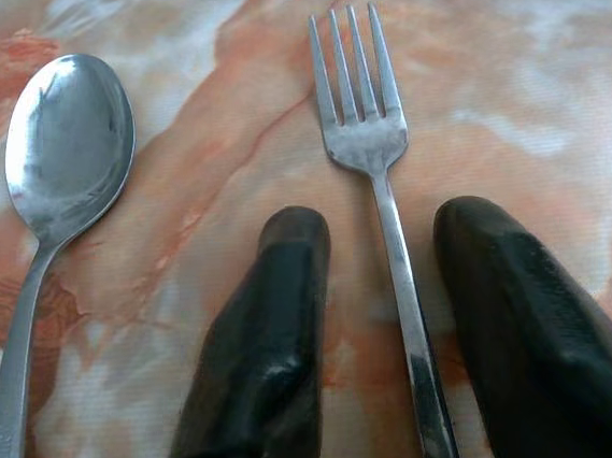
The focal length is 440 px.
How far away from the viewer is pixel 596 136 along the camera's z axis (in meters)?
0.111

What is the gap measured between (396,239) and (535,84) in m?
0.067

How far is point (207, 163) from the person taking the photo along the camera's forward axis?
0.129 m

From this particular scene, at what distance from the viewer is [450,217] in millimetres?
101

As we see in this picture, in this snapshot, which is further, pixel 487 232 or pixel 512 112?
pixel 512 112

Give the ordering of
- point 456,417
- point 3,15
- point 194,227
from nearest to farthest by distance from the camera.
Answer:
point 456,417 → point 194,227 → point 3,15

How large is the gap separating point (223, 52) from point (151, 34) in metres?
0.035

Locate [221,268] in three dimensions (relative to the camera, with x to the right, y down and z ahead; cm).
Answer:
(-2.2, 1.0, 11.1)

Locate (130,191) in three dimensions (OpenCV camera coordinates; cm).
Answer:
(-5.2, -1.1, 12.9)

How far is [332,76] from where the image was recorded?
0.455 feet

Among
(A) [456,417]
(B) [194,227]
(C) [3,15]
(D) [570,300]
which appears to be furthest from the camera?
(C) [3,15]

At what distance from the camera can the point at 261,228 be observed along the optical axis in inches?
4.52

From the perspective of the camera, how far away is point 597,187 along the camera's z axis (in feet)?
0.340

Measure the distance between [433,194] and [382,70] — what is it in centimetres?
4.7

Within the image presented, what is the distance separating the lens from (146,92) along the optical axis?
0.150 m

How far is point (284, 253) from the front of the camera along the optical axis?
0.087 metres

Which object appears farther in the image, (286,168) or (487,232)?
(286,168)

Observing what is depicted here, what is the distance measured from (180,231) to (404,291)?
0.062 meters

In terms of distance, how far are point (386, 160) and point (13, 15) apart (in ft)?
0.611

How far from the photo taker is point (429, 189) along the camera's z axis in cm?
11.1

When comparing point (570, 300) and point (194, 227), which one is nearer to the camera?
point (570, 300)

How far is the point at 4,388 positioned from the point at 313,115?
0.102 metres

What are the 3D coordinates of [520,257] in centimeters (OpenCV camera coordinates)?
(3.7, 0.5, 7.3)
